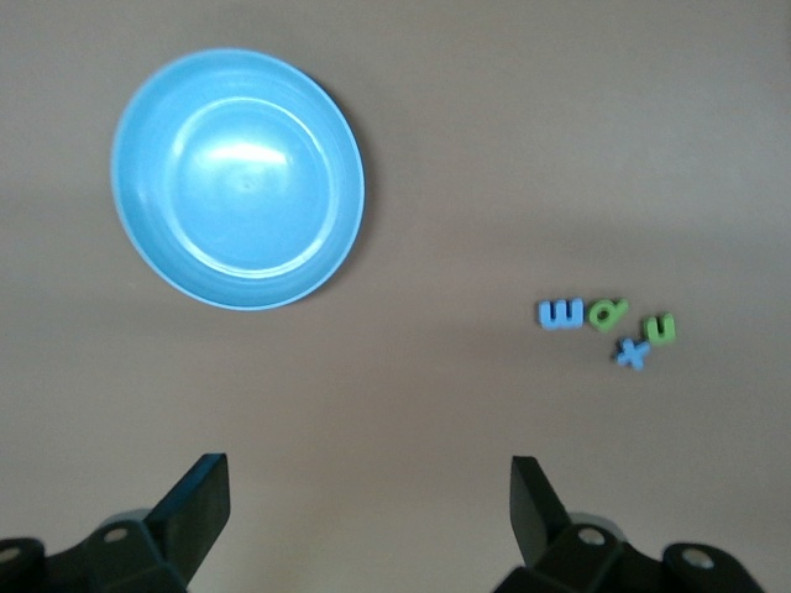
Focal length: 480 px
What's the sideways correction so the jaws line up with the blue plate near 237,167? Roughly is fine. left 0.12 m
Tell me whether the blue plate is above or below the gripper axis in the wrist view, and how far. Roughly is fine. up 0.15 m
Which horizontal and vertical shift centers the end effector on the blue pronged letter near 561,315? Roughly is fine. right 0.15 m, up 0.03 m
How far in front of the end effector tip, along its axis, is the blue plate? Roughly is fine. 0.24 m
Give me the range from the camera to the blue pronged letter near 561,315. Roughly is fine. 0.42 m
